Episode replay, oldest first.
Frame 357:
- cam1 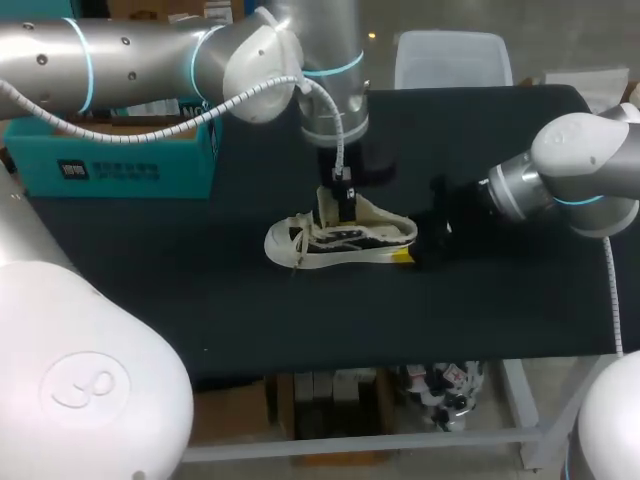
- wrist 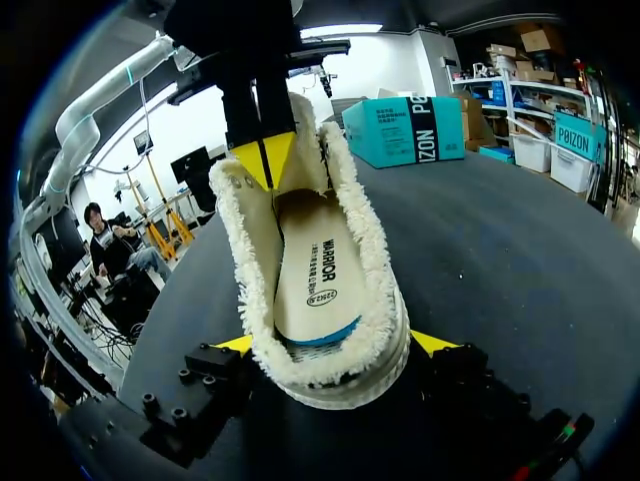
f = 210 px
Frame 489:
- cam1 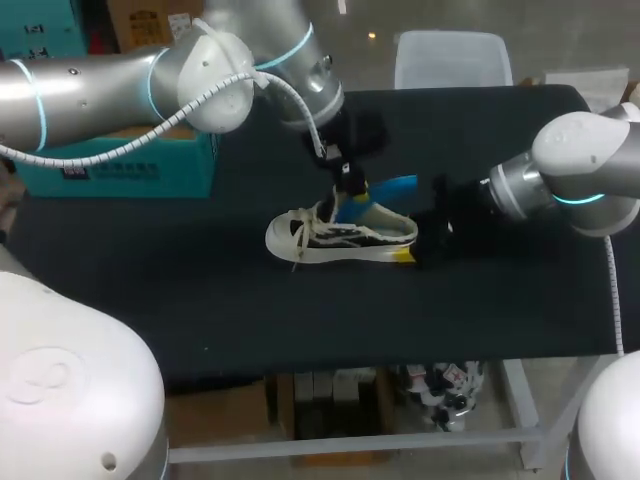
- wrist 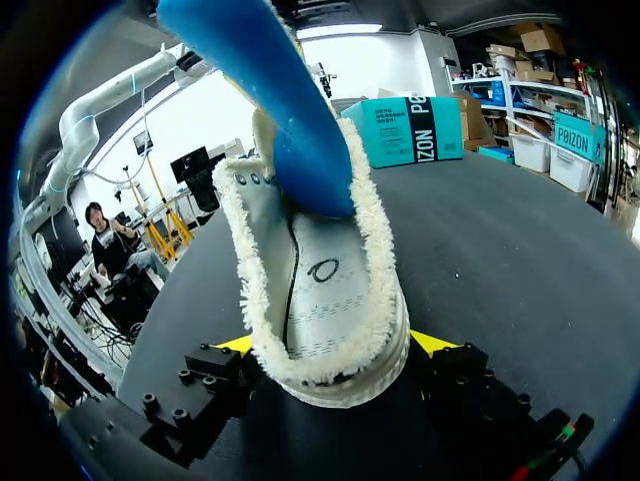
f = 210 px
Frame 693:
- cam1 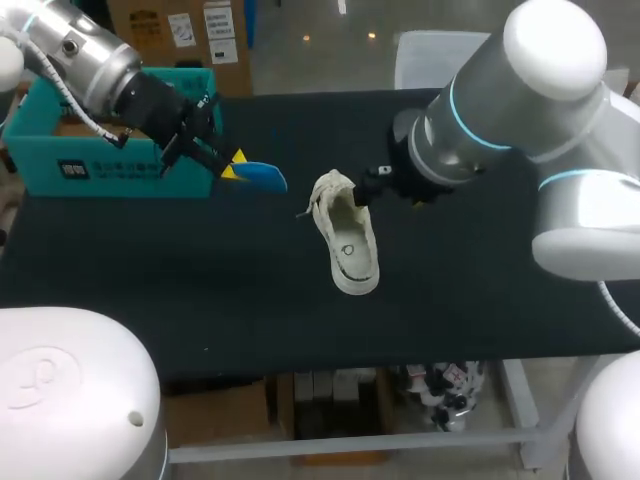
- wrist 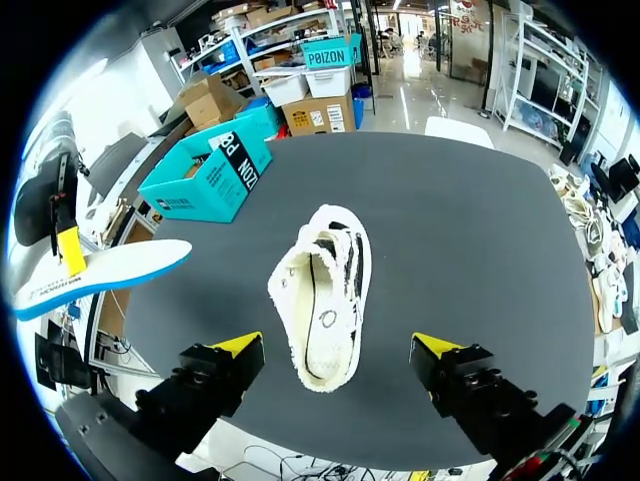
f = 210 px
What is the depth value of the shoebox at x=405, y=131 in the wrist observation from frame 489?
13.7 in
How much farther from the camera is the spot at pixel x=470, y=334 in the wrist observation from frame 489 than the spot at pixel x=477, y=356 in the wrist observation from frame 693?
1.3 in
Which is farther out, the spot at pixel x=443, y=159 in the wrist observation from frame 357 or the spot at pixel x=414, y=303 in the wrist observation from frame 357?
the spot at pixel x=443, y=159 in the wrist observation from frame 357
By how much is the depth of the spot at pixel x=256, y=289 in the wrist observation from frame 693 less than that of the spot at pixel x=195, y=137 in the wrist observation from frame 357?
82.5 in
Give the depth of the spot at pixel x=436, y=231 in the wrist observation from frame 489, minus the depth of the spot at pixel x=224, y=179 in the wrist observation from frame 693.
-7.5 in
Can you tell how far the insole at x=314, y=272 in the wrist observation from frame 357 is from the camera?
4.2 in
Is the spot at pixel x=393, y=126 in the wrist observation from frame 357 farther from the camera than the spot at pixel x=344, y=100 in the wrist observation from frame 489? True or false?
false
